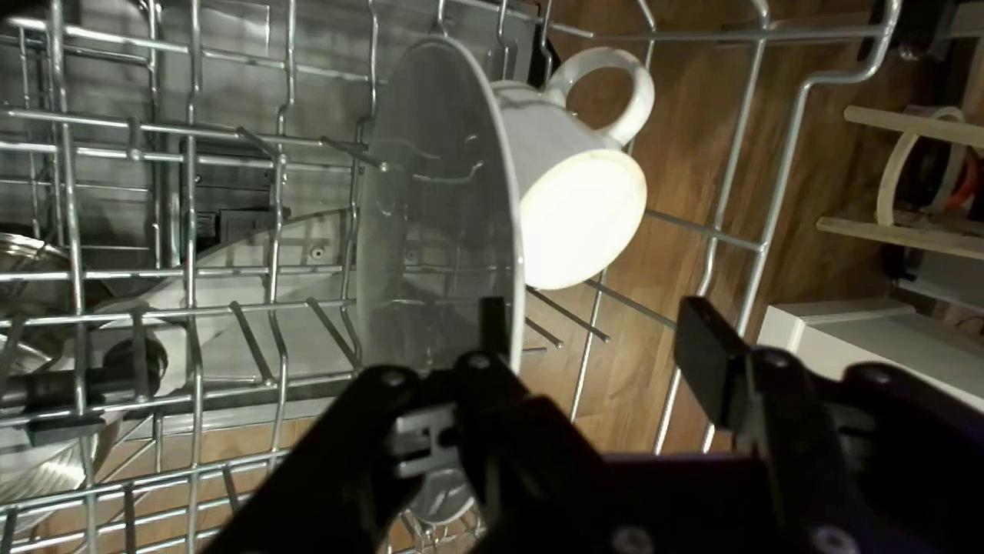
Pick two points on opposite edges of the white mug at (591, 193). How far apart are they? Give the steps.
Physical size ≈ 12.3 cm
Endpoints: (568, 60), (604, 267)
Size in pixels = √((604 − 568)² + (267 − 60)²) = 210 px
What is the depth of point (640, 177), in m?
0.281
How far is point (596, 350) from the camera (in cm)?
134.1
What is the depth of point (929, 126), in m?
1.399
